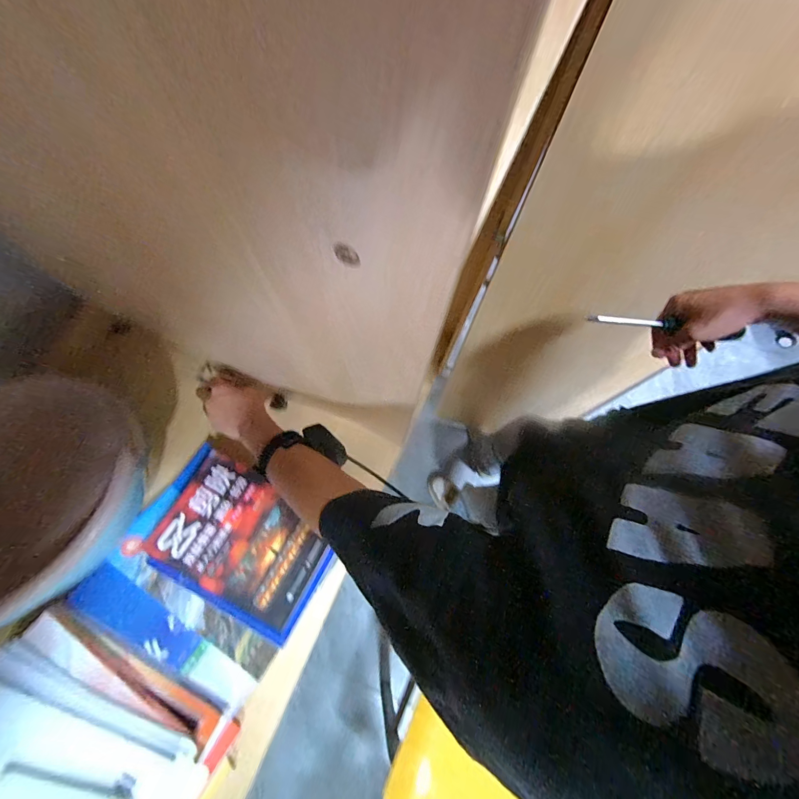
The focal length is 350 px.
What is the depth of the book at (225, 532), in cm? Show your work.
Edge pixels: (170, 484), (319, 581)
Physical span ≈ 26.5 cm
Span in the image = √((319 − 170)² + (581 − 484)²) = 178 px
Depth = focal length × physical span ÷ span in the image = 350 × 26.5 ÷ 178 = 52.1 cm
